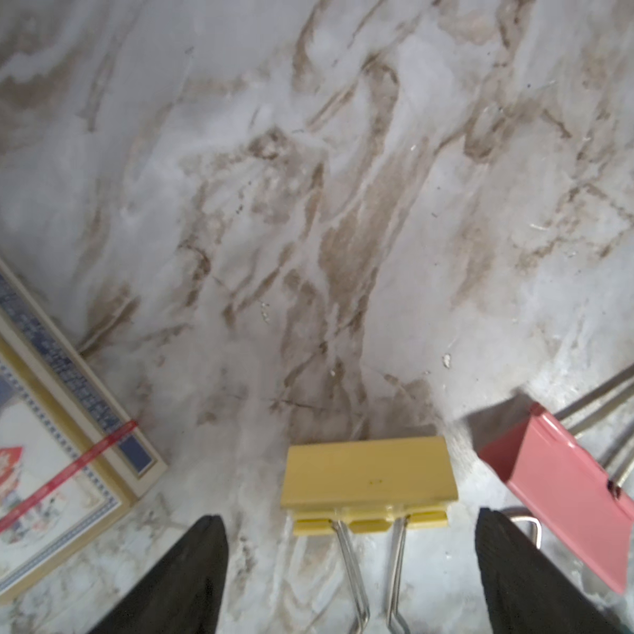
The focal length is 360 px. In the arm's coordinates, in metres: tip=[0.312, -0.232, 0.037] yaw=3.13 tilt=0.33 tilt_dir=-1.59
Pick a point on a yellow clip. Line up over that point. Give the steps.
Yellow clip: at (367, 474)
Where the gripper would land: (352, 515)
Gap right in the picture ≈ 0.005 m
Gap up in the picture ≈ 0.010 m
Picture right, in the arm's axes = (cos(yaw), sin(yaw)) = (cos(3.13), sin(3.13)) = (-1.000, 0.012)
Picture up, in the arm's axes = (-sin(yaw), cos(yaw)) = (-0.012, -1.000)
Move = gap right × picture right + gap up × picture up = 0.005 × (-1.000, 0.012) + 0.010 × (-0.012, -1.000) = (-0.005, -0.010) m
Target = tip + move = (0.312, -0.232) + (-0.005, -0.010) = (0.307, -0.242) m
Distance to move = √((-0.005)² + (-0.010)²) = 0.011 m
Lined up before the move (within 0.02 m)? 0.011 < 0.02, so yes
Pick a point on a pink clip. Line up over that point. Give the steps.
Pink clip: at (564, 477)
Where the gripper would land: (352, 515)
Gap right in the picture ≈ 0.063 m
Gap up in the picture ≈ 0.009 m
Picture right, in the arm's axes = (cos(yaw), sin(yaw)) = (cos(3.13), sin(3.13)) = (-1.000, 0.012)
Picture up, in the arm's axes = (-sin(yaw), cos(yaw)) = (-0.012, -1.000)
Move = gap right × picture right + gap up × picture up = 0.063 × (-1.000, 0.012) + 0.009 × (-0.012, -1.000) = (-0.063, -0.008) m
Target = tip + move = (0.312, -0.232) + (-0.063, -0.008) = (0.249, -0.240) m
Distance to move = √((-0.063)² + (-0.008)²) = 0.064 m
Lined up before the move (within 0.02 m)? 0.064 ≥ 0.02, so no
